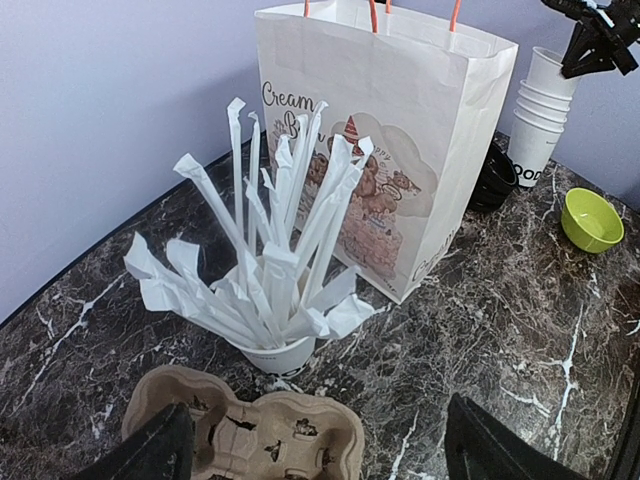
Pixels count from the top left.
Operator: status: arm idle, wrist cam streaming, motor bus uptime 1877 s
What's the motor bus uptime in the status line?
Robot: 1877 s
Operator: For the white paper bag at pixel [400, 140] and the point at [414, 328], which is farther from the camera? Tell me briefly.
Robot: My answer is the point at [414, 328].
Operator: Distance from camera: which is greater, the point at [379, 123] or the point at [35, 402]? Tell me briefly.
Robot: The point at [35, 402] is the farther one.
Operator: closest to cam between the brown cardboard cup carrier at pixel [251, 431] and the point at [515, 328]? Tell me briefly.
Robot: The brown cardboard cup carrier at pixel [251, 431] is nearer the lens.
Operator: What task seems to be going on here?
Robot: It isn't clear from this one frame, but it may be handling or sorting takeaway drink supplies on a counter.
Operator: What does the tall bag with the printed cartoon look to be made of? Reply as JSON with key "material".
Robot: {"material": "paper"}
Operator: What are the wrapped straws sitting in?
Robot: They're standing in a white cup on the dark countertop.
